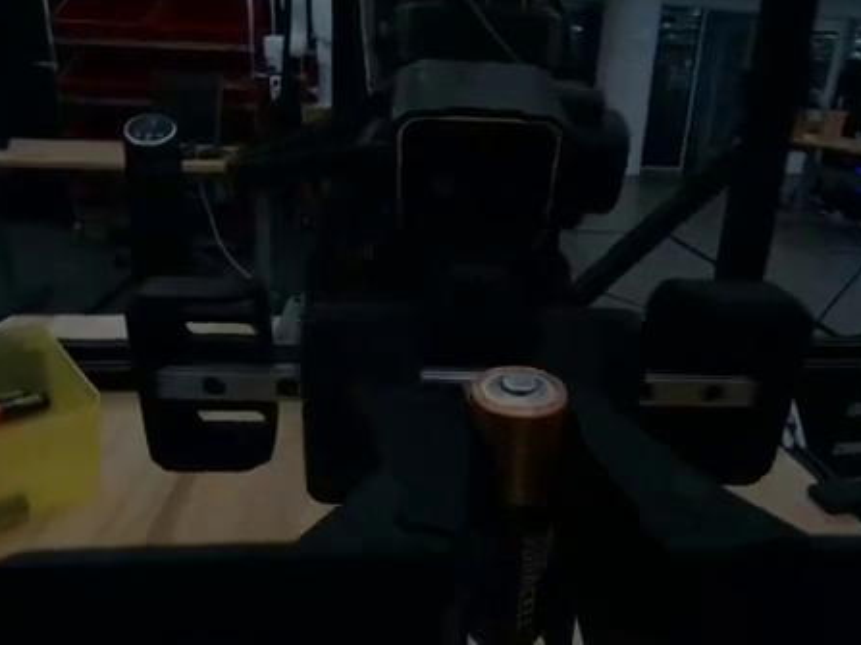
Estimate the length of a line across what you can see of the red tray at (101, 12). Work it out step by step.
True span ~ 59.9 cm
Edges: (56, 11), (158, 14)
Apparent span = sqrt((158 - 56)**2 + (14 - 11)**2) = 102 px
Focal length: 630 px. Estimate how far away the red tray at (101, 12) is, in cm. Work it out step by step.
Depth = focal length * true span / apparent span = 630 * 59.9 / 102 = 370.0 cm
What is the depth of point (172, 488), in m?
0.430
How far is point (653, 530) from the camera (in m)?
0.060
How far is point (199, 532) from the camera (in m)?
0.389
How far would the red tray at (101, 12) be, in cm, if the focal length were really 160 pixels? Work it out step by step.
Depth = focal length * true span / apparent span = 160 * 59.9 / 102 = 94.0 cm
